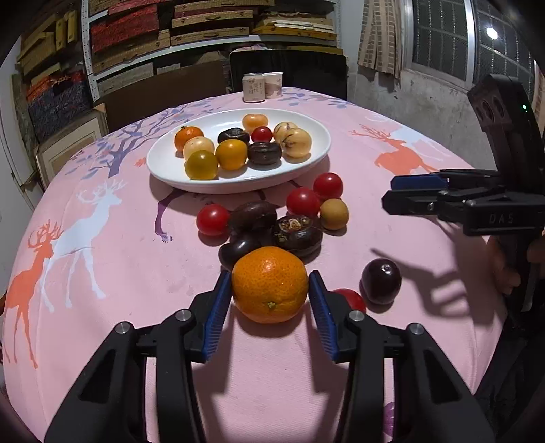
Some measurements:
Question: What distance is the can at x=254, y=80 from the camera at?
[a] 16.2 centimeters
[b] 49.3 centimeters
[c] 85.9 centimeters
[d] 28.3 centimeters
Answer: b

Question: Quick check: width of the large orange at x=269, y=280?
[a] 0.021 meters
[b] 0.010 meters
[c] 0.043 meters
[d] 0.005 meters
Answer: c

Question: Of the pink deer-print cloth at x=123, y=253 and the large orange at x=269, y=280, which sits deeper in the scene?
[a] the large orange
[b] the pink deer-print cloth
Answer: b

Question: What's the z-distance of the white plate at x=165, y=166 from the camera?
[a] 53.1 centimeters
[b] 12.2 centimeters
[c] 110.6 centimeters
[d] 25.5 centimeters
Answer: d

